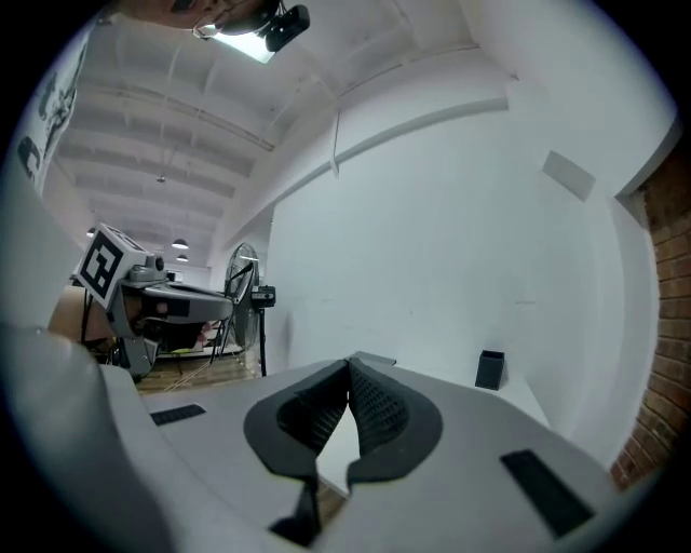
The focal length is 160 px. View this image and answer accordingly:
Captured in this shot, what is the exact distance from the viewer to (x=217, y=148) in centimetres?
239.3

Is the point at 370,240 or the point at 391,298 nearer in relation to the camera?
the point at 391,298

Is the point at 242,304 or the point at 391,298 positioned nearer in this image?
the point at 391,298

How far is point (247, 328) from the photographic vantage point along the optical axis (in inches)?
43.35

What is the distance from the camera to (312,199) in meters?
1.387

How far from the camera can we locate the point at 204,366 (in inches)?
66.70

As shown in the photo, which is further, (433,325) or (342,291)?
(342,291)

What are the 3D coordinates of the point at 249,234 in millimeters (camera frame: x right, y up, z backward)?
(-1933, 796, -2958)

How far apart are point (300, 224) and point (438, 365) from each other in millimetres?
1470

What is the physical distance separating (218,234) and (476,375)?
677.4 centimetres

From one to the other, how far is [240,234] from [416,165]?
3.450 m

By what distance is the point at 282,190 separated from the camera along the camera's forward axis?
1713 millimetres

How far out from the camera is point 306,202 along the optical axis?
144.8 centimetres

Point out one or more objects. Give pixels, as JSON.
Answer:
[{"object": "black cube-shaped holder", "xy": [490, 369]}]

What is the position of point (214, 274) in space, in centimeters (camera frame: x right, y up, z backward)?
(-461.1, -1.4, -480.5)

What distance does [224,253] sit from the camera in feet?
13.846

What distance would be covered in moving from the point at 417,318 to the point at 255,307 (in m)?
1.112

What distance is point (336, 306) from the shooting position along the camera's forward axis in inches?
41.32
